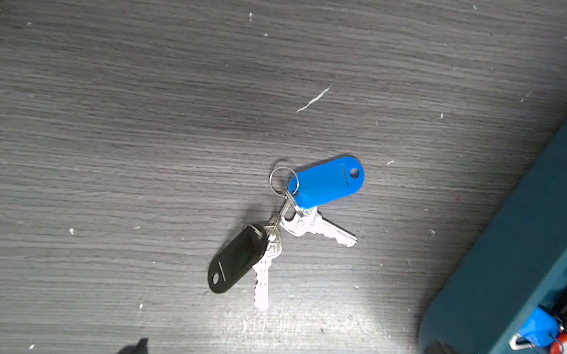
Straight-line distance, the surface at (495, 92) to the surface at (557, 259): 10.4 centimetres.
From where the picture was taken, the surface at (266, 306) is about 18.9 centimetres away.
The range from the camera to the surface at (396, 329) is 20.1 centimetres.
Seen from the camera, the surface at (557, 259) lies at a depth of 13.9 centimetres.
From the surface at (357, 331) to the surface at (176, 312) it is 12.0 centimetres.
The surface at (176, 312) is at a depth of 18.3 centimetres.
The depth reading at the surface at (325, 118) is 18.5 centimetres.
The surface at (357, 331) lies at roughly 19.8 centimetres from the camera.
